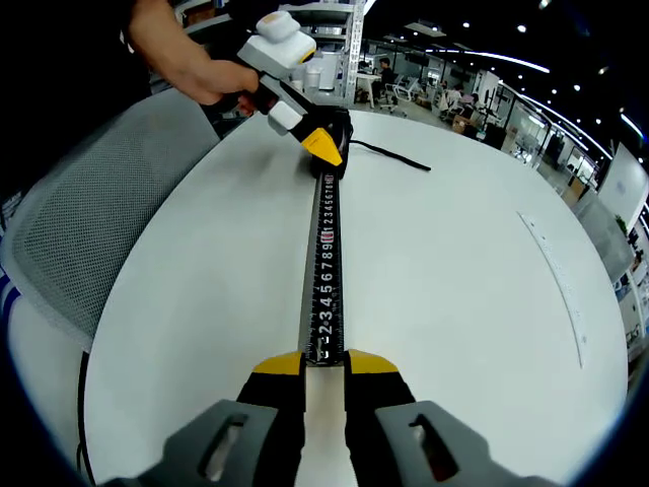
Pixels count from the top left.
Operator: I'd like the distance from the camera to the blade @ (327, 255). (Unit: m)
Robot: I'd estimate 0.169 m.
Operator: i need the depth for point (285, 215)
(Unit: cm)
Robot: Approximately 21.8 cm.
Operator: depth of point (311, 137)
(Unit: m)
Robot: Point (311, 137) sits about 0.211 m away.
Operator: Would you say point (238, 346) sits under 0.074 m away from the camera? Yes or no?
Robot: No
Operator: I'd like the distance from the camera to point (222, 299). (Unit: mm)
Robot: It's about 152 mm away.
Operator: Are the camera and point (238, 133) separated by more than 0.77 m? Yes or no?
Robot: No
